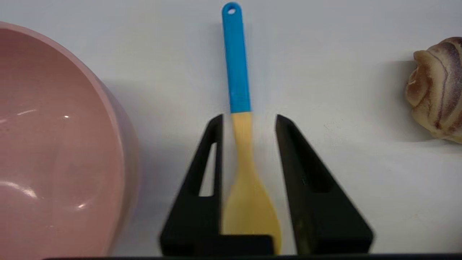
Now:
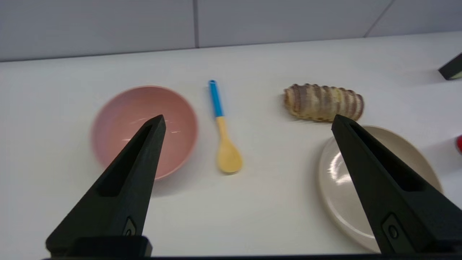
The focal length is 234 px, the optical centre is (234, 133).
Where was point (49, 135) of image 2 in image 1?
out of view
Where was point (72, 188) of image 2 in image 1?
out of view
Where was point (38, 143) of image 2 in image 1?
out of view
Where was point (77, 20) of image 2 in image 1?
out of view
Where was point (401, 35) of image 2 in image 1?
out of view
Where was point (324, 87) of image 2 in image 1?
out of view
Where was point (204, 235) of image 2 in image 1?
out of view
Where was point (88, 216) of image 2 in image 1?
on the gripper
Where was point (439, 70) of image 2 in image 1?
out of view
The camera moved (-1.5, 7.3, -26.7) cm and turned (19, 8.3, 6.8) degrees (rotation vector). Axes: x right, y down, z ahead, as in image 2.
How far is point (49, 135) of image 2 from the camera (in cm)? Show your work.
Match in image 1: out of view, so can't triangulate
Depth ≈ 39.5 cm
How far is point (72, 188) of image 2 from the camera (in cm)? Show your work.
Match in image 1: out of view, so can't triangulate
Depth ≈ 36.1 cm
